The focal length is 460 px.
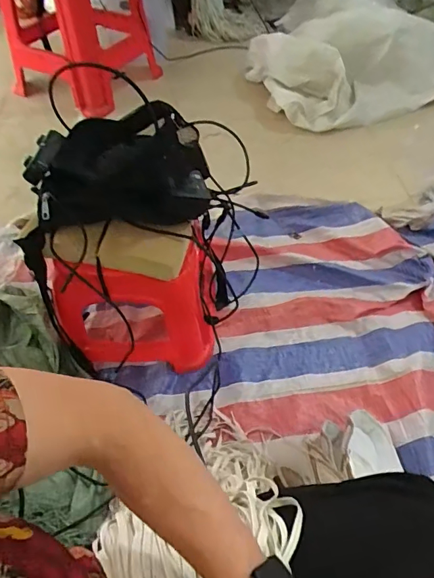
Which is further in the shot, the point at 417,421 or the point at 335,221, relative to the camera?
the point at 335,221

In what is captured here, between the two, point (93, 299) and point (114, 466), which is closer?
point (114, 466)

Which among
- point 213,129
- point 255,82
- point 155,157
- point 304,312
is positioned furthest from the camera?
point 255,82

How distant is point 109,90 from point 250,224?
686 millimetres

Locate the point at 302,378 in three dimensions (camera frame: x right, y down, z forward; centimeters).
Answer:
(16.6, 17.5, 89.7)

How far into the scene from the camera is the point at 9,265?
102.1 centimetres

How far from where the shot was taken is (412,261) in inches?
40.11

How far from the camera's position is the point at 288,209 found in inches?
45.22

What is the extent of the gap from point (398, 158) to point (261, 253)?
45.5 cm

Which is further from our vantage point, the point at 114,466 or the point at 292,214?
the point at 292,214

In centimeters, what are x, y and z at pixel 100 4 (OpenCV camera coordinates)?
(-41.1, -100.2, 162.5)

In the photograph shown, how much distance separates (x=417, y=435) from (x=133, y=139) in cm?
68.9

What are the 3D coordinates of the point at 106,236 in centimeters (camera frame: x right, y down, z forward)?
(-17.7, -8.4, 73.5)

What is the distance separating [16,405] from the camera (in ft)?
0.90

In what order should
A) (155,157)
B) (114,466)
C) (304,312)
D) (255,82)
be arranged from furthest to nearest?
(255,82)
(304,312)
(155,157)
(114,466)

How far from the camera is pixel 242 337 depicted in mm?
939

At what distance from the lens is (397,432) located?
81.9 cm

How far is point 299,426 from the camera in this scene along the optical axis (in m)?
0.83

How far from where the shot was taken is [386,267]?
41.16 inches

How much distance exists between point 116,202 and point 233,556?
558mm

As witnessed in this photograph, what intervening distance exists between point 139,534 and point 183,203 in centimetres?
47.8

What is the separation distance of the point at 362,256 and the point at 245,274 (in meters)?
0.28

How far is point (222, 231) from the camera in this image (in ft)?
3.72
